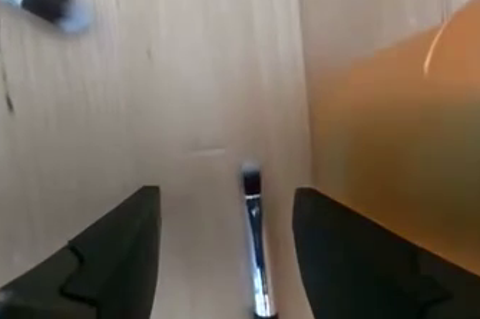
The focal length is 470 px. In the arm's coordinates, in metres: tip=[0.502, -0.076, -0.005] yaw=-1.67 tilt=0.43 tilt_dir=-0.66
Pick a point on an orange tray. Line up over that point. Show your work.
Orange tray: at (449, 146)
Going straight down, the gripper lands at: (231, 205)
Error right in the image ≈ 0.024 m
Error up in the image ≈ 0.015 m
Image right, in the arm's axes = (cos(yaw), sin(yaw)) = (cos(-1.67), sin(-1.67)) = (-0.099, -0.995)
Image up, in the arm's axes = (-sin(yaw), cos(yaw)) = (0.995, -0.099)
Move = error right * image right + error up * image up = 0.024 * (-0.099, -0.995) + 0.015 * (0.995, -0.099) = (0.013, -0.025) m
Goal = tip + move = (0.502, -0.076) + (0.013, -0.025) = (0.515, -0.101) m
Distance to move = sqrt(0.013^2 + (-0.025)^2) = 0.028 m
Lined up before moving (within 0.02 m)? 0.028 >= 0.02, so no
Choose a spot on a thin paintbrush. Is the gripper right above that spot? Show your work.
Thin paintbrush: at (258, 282)
Going straight down, the gripper lands at: (231, 205)
Error right in the image ≈ 0.008 m
Error up in the image ≈ -0.019 m
Image right, in the arm's axes = (cos(yaw), sin(yaw)) = (cos(-1.67), sin(-1.67)) = (-0.099, -0.995)
Image up, in the arm's axes = (-sin(yaw), cos(yaw)) = (0.995, -0.099)
Move = error right * image right + error up * image up = 0.008 * (-0.099, -0.995) + (-0.019) * (0.995, -0.099) = (-0.020, -0.006) m
Goal = tip + move = (0.502, -0.076) + (-0.020, -0.006) = (0.482, -0.082) m
Distance to move = sqrt((-0.020)^2 + (-0.006)^2) = 0.021 m
Lined up (within 0.02 m)? 0.021 >= 0.02, so no
